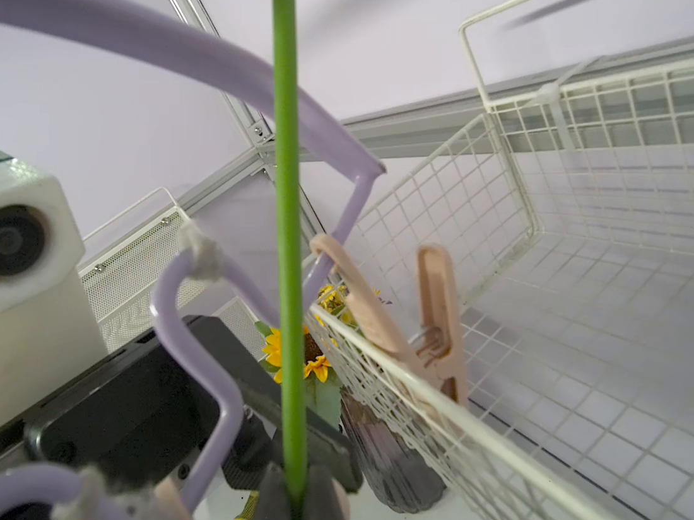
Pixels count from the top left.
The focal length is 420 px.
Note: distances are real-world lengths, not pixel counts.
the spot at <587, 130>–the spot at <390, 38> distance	162 mm
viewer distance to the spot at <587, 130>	212 mm
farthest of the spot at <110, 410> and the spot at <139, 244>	the spot at <139, 244>
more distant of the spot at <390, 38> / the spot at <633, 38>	the spot at <390, 38>
